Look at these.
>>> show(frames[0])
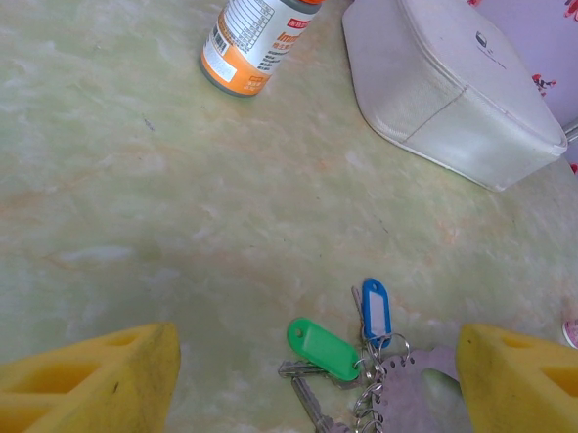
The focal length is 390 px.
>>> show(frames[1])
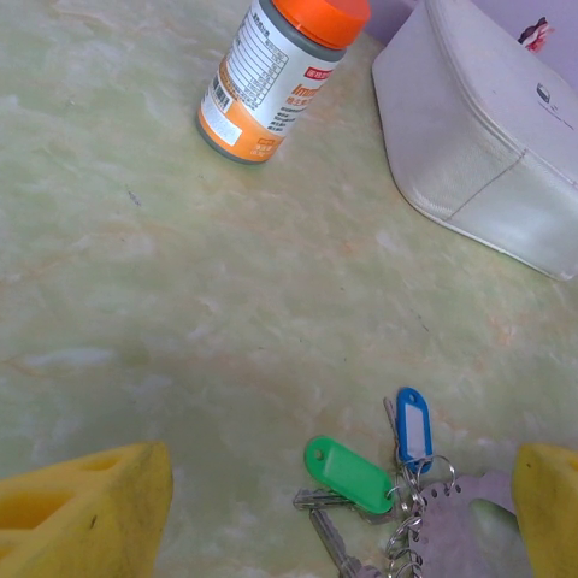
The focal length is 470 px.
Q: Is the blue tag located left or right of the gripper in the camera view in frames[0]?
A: right
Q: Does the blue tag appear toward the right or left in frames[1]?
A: right
